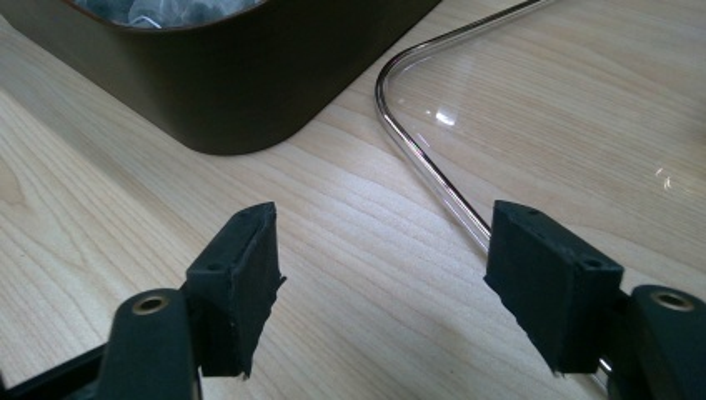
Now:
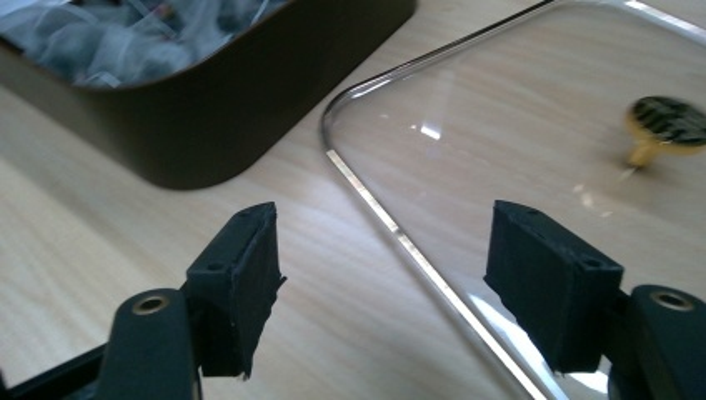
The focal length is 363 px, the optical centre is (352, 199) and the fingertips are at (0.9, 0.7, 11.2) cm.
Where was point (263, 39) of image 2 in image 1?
out of view
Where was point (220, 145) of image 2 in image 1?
[269, 106]
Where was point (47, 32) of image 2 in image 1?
out of view
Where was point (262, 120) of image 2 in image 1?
[314, 81]
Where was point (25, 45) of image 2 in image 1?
out of view
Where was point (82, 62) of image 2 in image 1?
[122, 5]
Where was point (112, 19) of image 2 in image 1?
out of view
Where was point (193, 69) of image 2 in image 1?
[246, 14]
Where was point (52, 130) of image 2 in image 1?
[82, 85]
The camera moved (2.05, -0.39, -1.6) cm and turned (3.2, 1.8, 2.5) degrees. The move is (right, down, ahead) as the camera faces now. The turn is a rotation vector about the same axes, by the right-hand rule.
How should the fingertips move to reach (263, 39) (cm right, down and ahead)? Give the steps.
Match in image 1: out of view, so can't triangulate
Depth ≈ 15.6 cm
Right of the camera = (x - centre x) · depth / focal length = (263 - 352) · 15.6 / 363 = -3.8 cm
Down from the camera = (y - centre y) · depth / focal length = (39 - 199) · 15.6 / 363 = -6.9 cm
Offset = (right, down, depth) - fingertips = (-3.8, -6.9, 15.6) - (0.9, 0.7, 11.2) = (-4.7, -7.6, 4.4) cm
Would the fingertips close on that exact spot? no
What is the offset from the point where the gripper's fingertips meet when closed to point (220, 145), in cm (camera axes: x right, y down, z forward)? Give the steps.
Match in image 1: (269, 106)
Lens distortion: small
Corrected for the turn = (269, 106) rotated by (-3.2, -1.8, -2.5) degrees = (254, 131)
Disparity in x = 254 - 220 = 34 px
Pixels from centre = 254 - 352 = -98 px
Depth = (focal length · move right - pixels from centre · move ahead) / disparity = (363 · 2.05 - (-98) · (-1.6)) / 34 = (744.15 - 156.8) / 34 = 587.35 / 34 = 17.3 cm
Right of the camera = (x - centre x) · depth / focal length = (220 - 352) · 17.3 / 363 = -6.3 cm
Down from the camera = (y - centre y) · depth / focal length = (145 - 199) · 17.3 / 363 = -2.6 cm
Offset = (right, down, depth) - fingertips = (-6.3, -2.6, 17.3) - (0.9, 0.7, 11.2) = (-7.2, -3.3, 6.1) cm
Would the fingertips close on that exact spot? no
